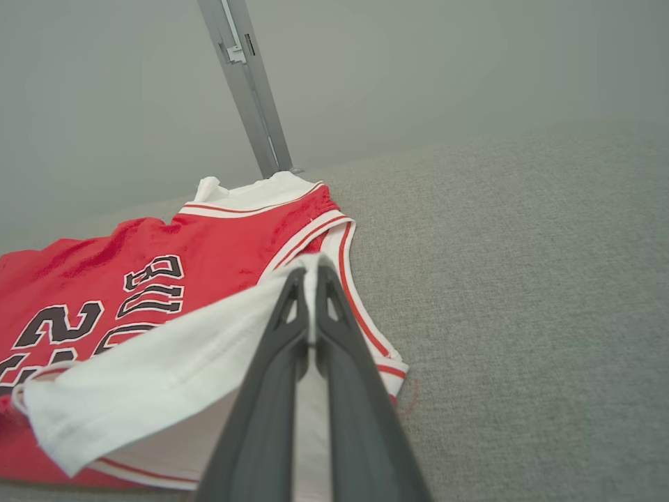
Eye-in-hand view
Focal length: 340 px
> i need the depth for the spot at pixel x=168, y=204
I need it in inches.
17.9 in
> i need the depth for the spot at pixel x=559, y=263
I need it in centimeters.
22.7 cm
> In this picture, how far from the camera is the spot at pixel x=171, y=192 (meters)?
0.778 m
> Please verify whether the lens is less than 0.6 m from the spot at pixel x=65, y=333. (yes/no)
yes
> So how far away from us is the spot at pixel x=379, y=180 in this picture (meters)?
0.358 m
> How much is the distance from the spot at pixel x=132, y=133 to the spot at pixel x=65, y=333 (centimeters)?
58.3 cm
